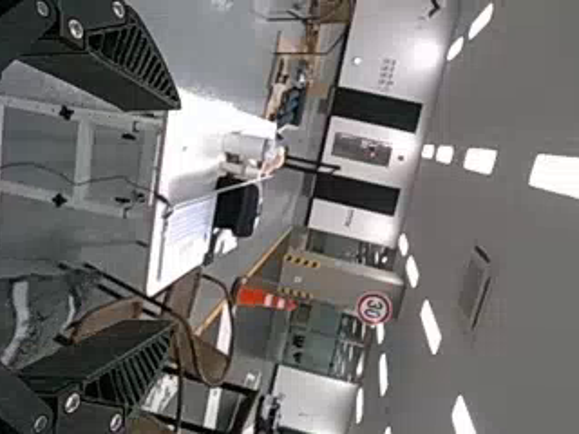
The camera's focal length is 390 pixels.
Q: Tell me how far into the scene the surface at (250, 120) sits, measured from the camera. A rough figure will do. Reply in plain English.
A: Relative to the camera, the surface at (250, 120) sits at a depth of 173 centimeters.
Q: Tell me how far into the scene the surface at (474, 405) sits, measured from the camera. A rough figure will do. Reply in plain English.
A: Relative to the camera, the surface at (474, 405) sits at a depth of 343 centimeters.
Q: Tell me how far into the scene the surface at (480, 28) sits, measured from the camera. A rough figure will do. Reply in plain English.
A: Relative to the camera, the surface at (480, 28) sits at a depth of 613 centimeters.
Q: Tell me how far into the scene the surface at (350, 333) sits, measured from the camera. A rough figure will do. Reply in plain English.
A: Relative to the camera, the surface at (350, 333) sits at a depth of 974 centimeters.
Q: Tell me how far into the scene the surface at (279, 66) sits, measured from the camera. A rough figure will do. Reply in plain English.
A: Relative to the camera, the surface at (279, 66) sits at a depth of 436 centimeters.
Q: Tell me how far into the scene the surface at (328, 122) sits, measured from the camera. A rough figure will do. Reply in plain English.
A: Relative to the camera, the surface at (328, 122) sits at a depth of 876 centimeters.
